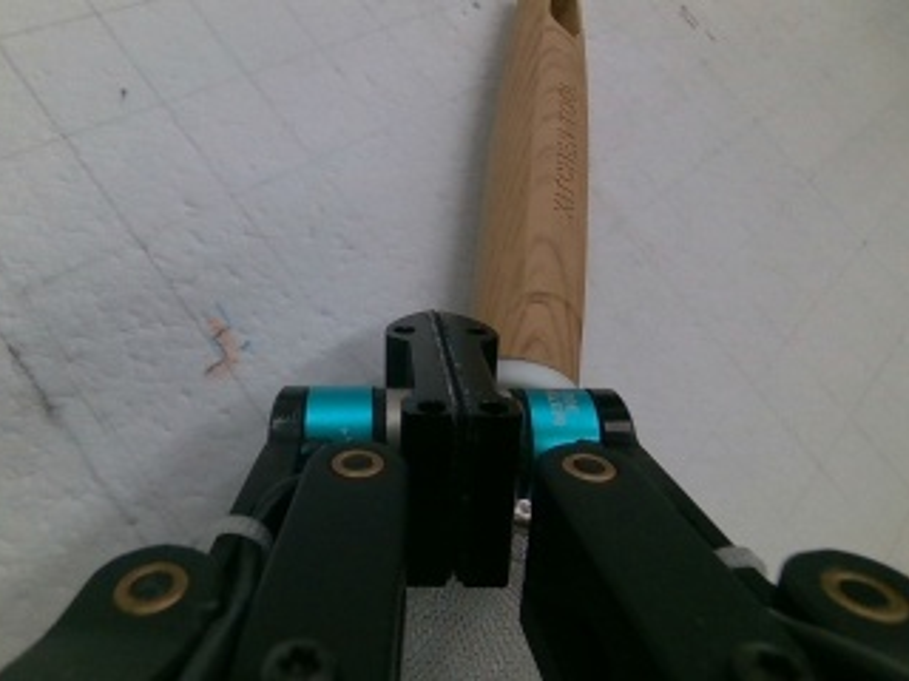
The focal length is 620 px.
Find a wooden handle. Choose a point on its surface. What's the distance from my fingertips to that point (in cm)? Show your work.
Where the fingertips would meet: at (430, 381), depth ≈ 11.4 cm
Wooden handle: at (535, 202), depth ≈ 11.6 cm
Forward = object depth - fingertip depth = 11.6 - 11.4 = 0.2 cm
Right of the fingertips ≈ 2.0 cm
Down from the fingertips ≈ -3.4 cm
Straight-line distance = sqrt(forward^2 + right^2 + down^2) = sqrt(0.2^2 + 2.0^2 + (-3.4)^2) = 3.9 cm
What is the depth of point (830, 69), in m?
0.22
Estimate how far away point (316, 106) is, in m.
0.13
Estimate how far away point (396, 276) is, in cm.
12.2
